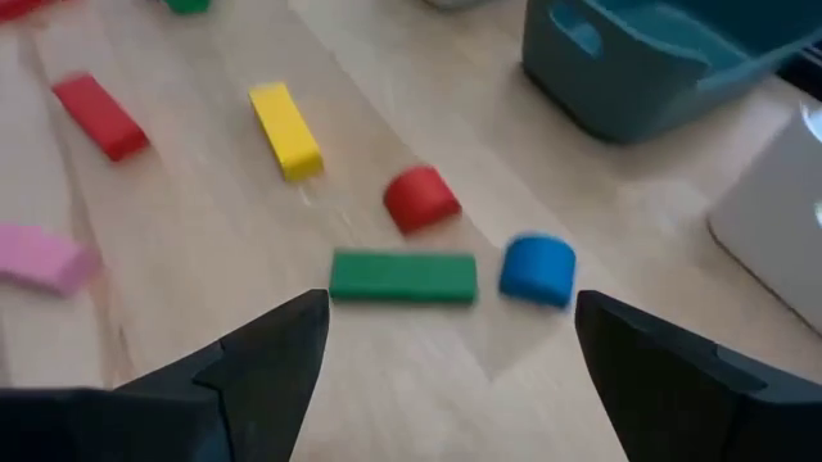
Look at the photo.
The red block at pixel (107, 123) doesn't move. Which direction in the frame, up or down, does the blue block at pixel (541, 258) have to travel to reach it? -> Up.
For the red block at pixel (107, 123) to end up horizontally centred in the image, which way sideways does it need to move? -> Right.
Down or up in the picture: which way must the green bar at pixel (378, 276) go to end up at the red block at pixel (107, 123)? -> Up.
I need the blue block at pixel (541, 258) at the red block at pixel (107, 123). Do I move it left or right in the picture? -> Left.
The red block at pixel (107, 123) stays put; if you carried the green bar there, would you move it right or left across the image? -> Left.
